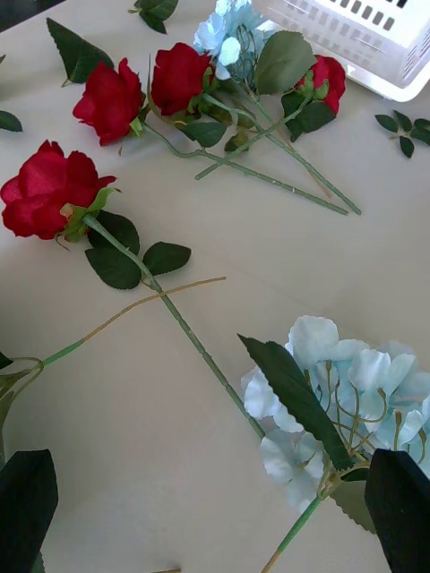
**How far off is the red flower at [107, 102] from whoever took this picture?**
The scene depth at the red flower at [107, 102] is 35.6 cm.

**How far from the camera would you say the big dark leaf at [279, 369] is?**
Along the camera's viewing axis, the big dark leaf at [279, 369] is 22.6 cm out.

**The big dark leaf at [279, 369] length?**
In real life, the big dark leaf at [279, 369] is about 9.1 cm long.

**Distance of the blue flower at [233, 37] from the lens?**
The distance between the lens and the blue flower at [233, 37] is 44.0 cm.

